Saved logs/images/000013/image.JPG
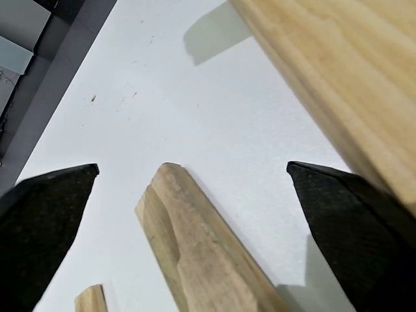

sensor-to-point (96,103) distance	0.264 meters
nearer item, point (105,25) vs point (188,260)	point (188,260)
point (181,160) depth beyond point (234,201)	0.033 meters
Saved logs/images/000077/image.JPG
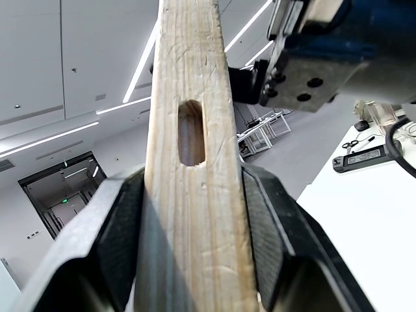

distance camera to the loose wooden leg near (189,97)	0.097 meters
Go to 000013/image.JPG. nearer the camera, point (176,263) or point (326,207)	point (326,207)
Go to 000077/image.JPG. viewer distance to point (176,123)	0.091 meters
